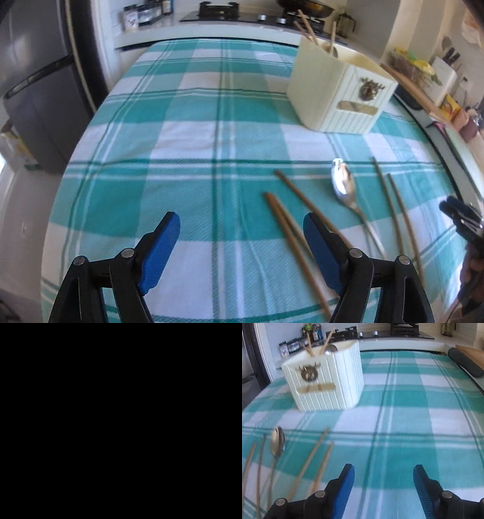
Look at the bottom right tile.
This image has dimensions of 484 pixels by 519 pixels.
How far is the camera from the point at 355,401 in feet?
0.99

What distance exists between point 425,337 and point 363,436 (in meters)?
0.71

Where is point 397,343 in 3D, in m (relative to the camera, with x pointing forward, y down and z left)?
(0.599, -0.382, -0.156)

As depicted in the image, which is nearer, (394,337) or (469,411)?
(469,411)

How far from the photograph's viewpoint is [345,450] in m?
0.22

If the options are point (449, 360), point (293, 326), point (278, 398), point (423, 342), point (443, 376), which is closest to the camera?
point (443, 376)

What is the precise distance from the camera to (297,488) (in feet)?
0.59

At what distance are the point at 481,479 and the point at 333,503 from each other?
19.6cm

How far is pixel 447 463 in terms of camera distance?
16.9 cm

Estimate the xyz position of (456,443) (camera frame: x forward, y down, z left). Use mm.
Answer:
(190, 35, -151)

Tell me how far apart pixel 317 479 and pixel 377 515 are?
0.322ft

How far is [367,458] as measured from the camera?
203 mm

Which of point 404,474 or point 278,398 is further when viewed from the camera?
point 278,398

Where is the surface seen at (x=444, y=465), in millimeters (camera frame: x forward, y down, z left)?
(168, 63, -114)

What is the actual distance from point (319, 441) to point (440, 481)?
20.7 centimetres

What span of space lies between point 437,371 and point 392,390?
206mm

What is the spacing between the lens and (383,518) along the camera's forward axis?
13.4cm

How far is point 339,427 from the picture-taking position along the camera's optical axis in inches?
10.45

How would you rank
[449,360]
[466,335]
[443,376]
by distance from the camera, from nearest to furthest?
[443,376] < [449,360] < [466,335]

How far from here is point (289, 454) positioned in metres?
0.23

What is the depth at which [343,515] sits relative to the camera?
144 mm

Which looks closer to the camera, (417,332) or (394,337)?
(394,337)

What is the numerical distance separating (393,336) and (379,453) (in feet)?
2.30
